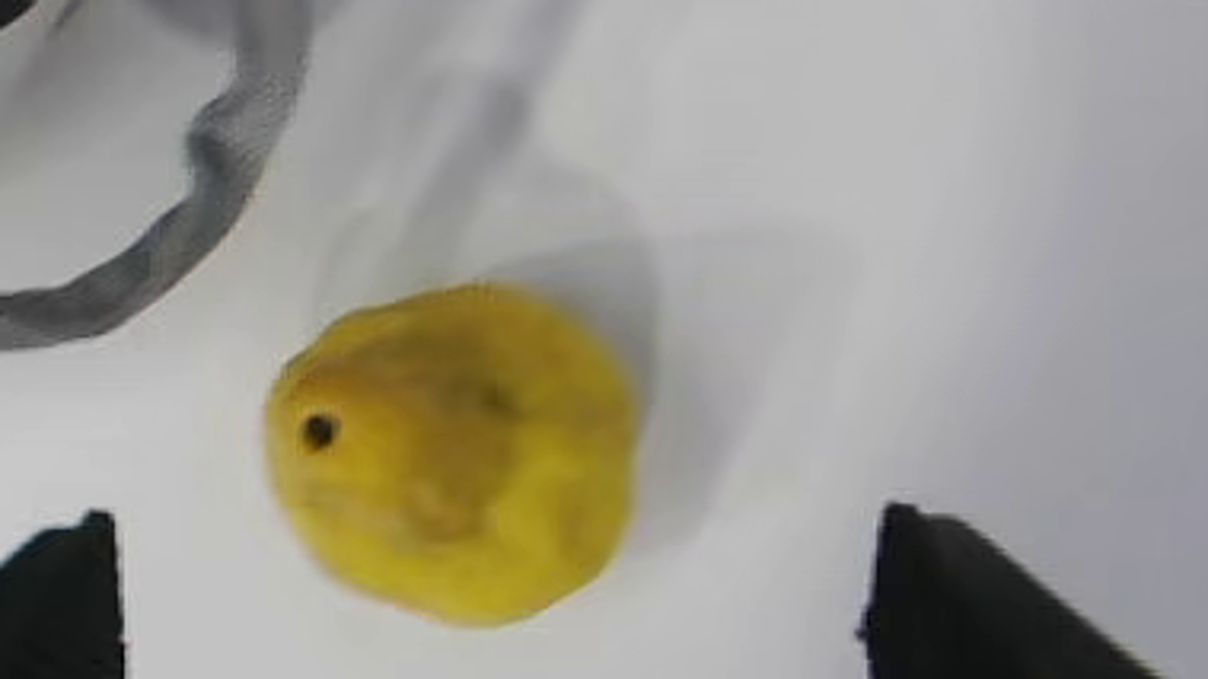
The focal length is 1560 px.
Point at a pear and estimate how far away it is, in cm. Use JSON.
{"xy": [451, 454], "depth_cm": 26.8}
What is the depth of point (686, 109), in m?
0.346
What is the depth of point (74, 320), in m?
0.260
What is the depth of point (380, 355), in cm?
28.0
